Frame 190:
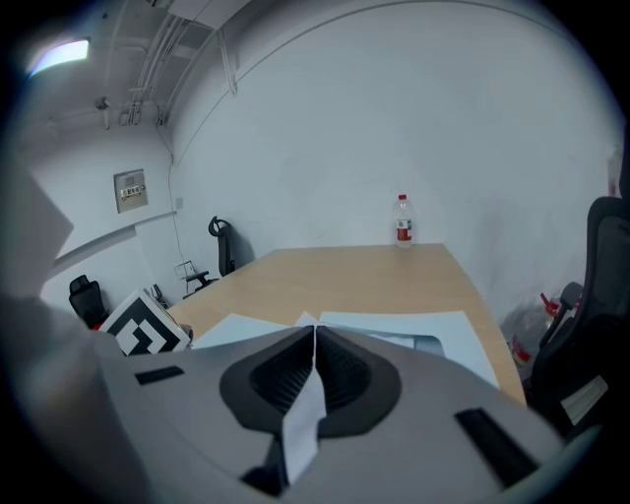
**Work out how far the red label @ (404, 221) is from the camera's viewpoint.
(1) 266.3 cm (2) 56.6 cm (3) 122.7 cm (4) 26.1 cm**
(2)

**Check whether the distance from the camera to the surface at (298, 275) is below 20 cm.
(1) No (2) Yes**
(1)

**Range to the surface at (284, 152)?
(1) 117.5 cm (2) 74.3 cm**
(2)

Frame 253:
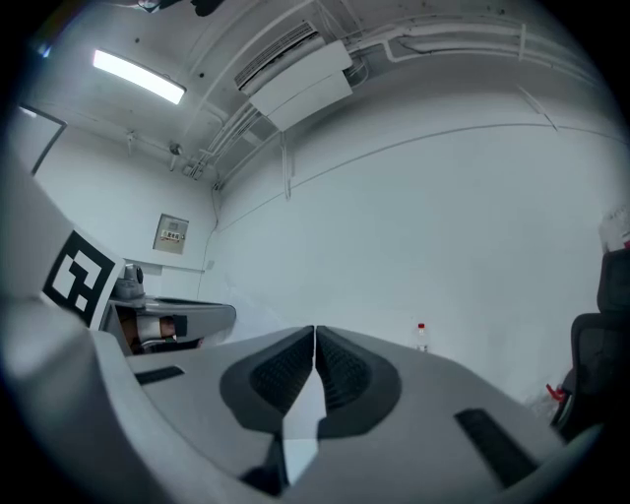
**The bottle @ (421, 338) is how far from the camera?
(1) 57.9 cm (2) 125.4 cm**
(1)

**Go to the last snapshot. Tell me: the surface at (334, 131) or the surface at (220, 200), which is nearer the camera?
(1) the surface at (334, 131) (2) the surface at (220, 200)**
(1)

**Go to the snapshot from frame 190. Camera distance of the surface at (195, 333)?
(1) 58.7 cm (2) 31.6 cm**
(2)

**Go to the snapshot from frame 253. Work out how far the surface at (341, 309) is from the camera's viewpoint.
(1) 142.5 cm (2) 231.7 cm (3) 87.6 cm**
(3)

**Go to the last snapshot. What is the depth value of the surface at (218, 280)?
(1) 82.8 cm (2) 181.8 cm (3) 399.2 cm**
(2)

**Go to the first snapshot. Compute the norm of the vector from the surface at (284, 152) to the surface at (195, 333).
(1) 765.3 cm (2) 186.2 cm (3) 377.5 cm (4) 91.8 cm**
(4)

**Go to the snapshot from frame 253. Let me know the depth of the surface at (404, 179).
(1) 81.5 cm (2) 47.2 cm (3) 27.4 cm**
(1)

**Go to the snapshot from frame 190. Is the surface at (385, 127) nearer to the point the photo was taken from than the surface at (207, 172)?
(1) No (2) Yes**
(2)

